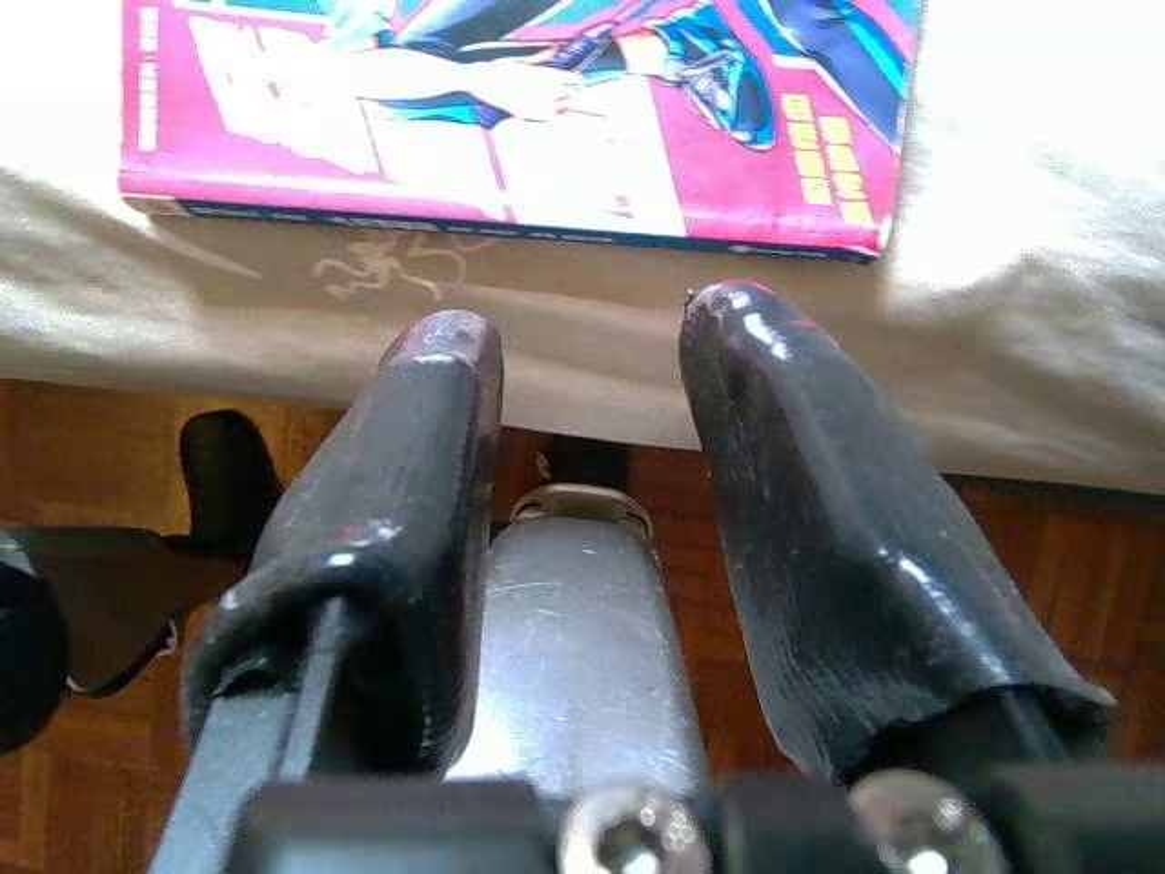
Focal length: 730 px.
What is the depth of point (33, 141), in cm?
21.0
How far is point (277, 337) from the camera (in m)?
0.234
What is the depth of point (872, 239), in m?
0.188
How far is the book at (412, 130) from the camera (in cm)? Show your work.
True size ≈ 21.0 cm
Endpoints: (124, 130), (901, 130)
Size in pixels = 901 - 124 = 777 px
Distance from the camera = focal length · true size / size in pixels = 730 · 21.0 / 777 = 19.7 cm
